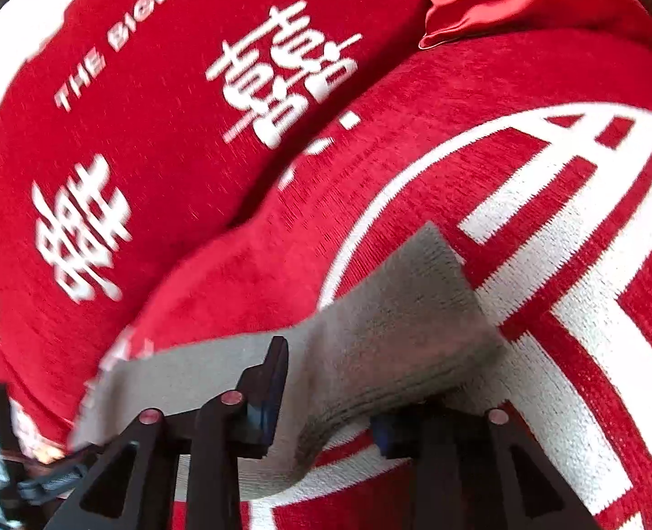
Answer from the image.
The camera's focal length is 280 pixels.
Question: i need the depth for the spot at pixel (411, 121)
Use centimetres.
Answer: About 18.8 centimetres from the camera.

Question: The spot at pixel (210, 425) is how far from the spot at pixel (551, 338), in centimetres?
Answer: Looks like 11.0 centimetres.

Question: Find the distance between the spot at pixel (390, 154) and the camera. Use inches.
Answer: It's about 7.1 inches away.

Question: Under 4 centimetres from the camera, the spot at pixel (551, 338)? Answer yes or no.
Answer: No.

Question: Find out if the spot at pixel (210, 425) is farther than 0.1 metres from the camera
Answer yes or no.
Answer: No.

